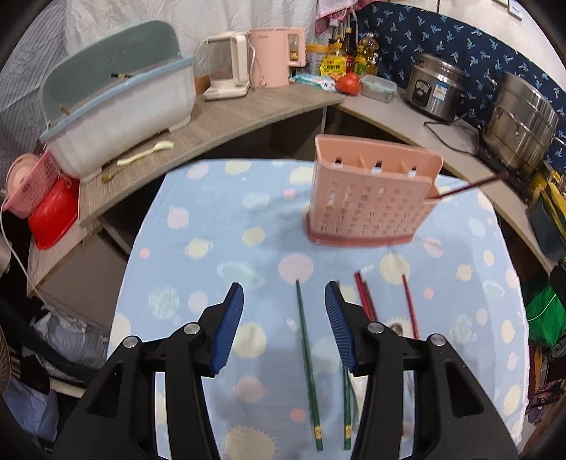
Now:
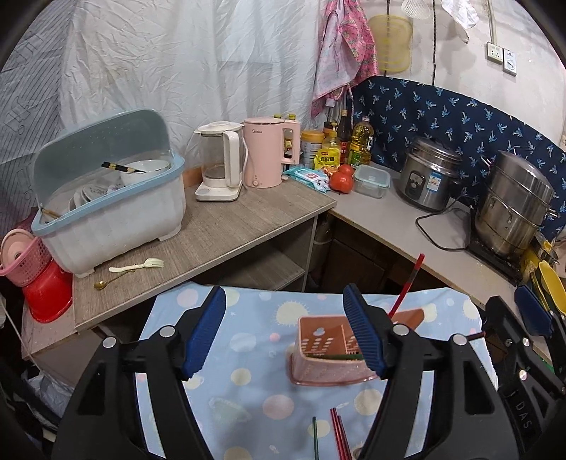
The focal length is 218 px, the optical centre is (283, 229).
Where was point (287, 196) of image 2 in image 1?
[294, 92]
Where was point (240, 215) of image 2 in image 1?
[249, 105]
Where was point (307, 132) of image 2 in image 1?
[312, 45]
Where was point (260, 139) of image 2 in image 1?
[266, 44]
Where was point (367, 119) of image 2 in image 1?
[371, 35]
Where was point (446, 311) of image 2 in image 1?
[461, 196]
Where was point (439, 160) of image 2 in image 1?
[445, 72]
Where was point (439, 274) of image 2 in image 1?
[450, 167]
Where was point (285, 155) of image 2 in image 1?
[291, 59]
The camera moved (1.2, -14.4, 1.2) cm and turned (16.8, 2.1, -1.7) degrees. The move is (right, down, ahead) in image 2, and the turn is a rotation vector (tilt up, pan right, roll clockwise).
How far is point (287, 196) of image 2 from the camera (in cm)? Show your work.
Same point in image 1: (294, 92)
Lens distortion: too large to triangulate
Depth ≈ 69.6 cm
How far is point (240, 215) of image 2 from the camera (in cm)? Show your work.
Same point in image 1: (249, 105)
Lens distortion: too large to triangulate
Depth ≈ 59.7 cm
